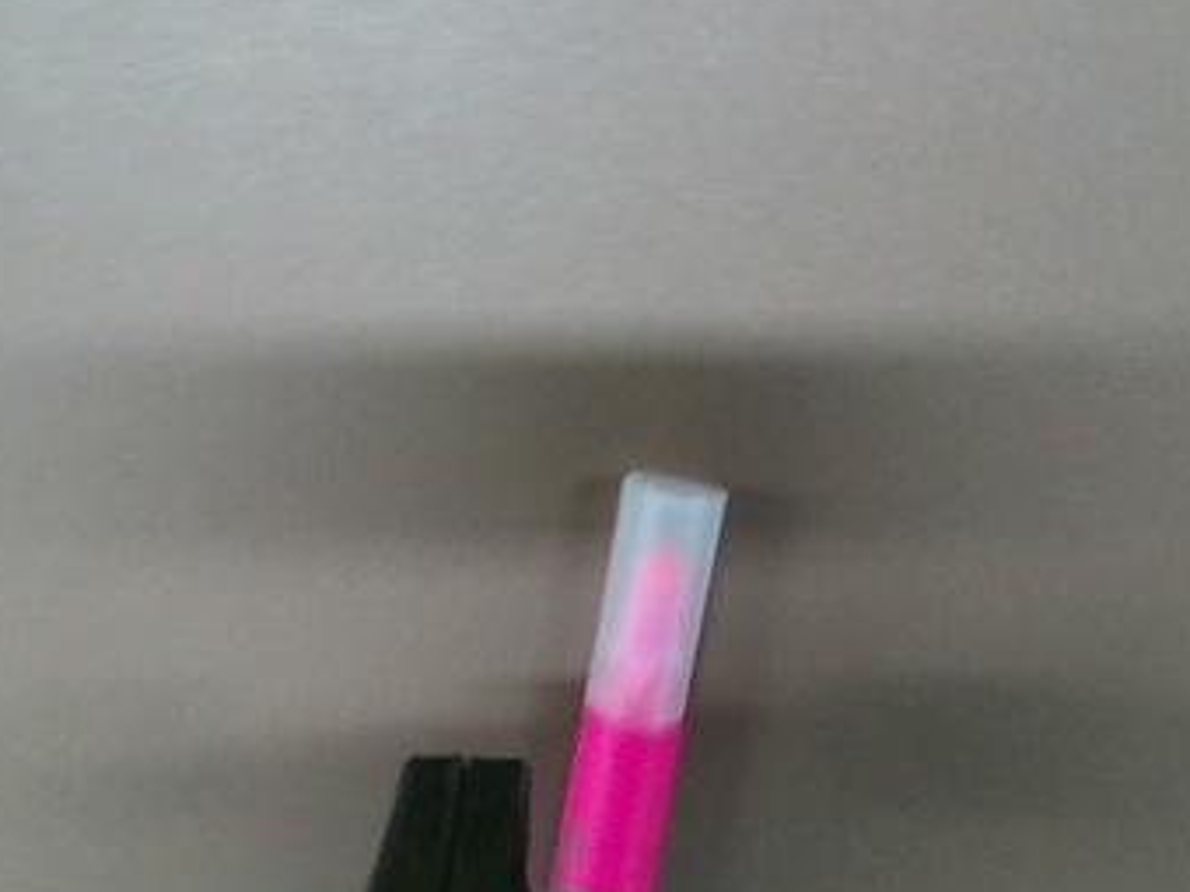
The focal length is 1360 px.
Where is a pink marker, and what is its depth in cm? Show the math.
Location: (638, 701)
Endpoints: (587, 684), (687, 703)
Size in pixels = √((687 − 587)² + (703 − 684)²) = 102 px
Actual size ≈ 1.5 cm
Depth = focal length × actual size ÷ size in pixels = 1360 × 1.5 ÷ 102 = 20.0 cm
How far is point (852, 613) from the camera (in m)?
0.212
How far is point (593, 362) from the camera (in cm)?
20.6
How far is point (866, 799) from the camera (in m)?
0.217
